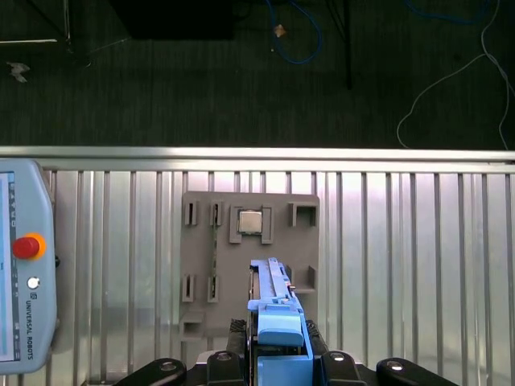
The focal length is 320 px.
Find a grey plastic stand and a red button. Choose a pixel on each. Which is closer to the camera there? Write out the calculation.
Grey plastic stand: pixel (231, 229), depth ≈ 46.8 cm
Red button: pixel (26, 247), depth ≈ 41.3 cm
Depths: 41.3 < 46.8
Closer: red button
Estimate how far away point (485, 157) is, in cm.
50.8
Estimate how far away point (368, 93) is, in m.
1.342
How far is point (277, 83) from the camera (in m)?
1.326
